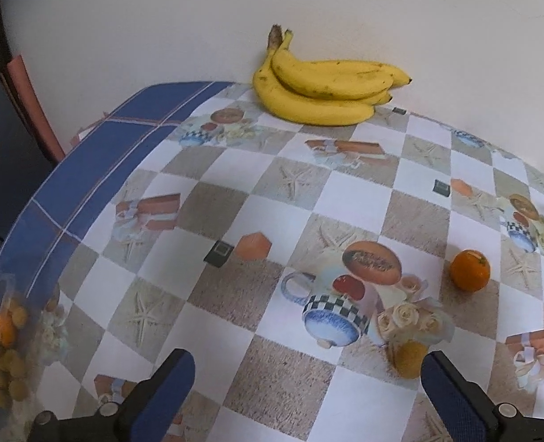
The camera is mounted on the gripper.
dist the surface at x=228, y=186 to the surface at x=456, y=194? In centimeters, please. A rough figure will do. From the surface at x=228, y=186 to the surface at x=456, y=194 it is 25 cm.
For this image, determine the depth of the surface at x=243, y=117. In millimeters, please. The surface at x=243, y=117 is at a depth of 375 mm.
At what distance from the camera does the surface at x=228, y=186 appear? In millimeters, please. The depth of the surface at x=228, y=186 is 287 mm.
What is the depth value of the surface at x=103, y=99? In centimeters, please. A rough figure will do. Looking through the camera, the surface at x=103, y=99 is about 66 cm away.
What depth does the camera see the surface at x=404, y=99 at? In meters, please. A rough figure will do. The surface at x=404, y=99 is at a depth of 0.36 m.
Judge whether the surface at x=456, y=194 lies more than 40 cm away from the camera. No
